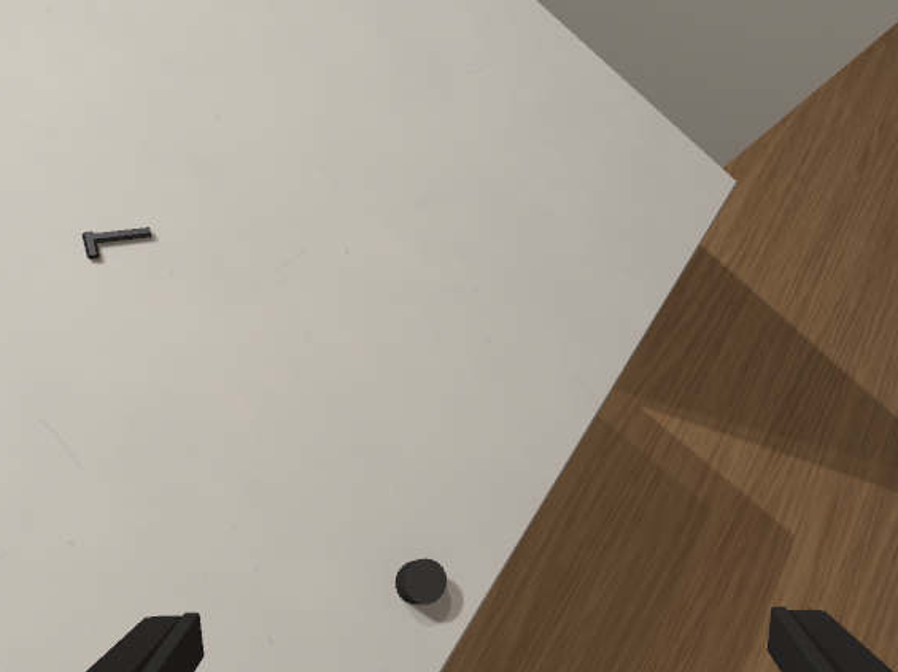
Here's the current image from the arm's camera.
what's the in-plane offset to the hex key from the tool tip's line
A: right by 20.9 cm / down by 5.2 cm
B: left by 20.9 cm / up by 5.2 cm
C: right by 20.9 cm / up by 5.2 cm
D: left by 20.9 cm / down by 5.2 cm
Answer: B: left by 20.9 cm / up by 5.2 cm
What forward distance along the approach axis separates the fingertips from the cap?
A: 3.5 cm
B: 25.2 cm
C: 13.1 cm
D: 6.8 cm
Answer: B: 25.2 cm
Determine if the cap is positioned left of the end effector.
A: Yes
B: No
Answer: A: Yes
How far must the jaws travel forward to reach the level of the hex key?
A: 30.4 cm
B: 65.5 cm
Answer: A: 30.4 cm
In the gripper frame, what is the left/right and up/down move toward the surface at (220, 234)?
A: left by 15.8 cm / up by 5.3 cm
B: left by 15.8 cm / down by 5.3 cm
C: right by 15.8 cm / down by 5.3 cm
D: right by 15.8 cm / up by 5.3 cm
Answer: A: left by 15.8 cm / up by 5.3 cm
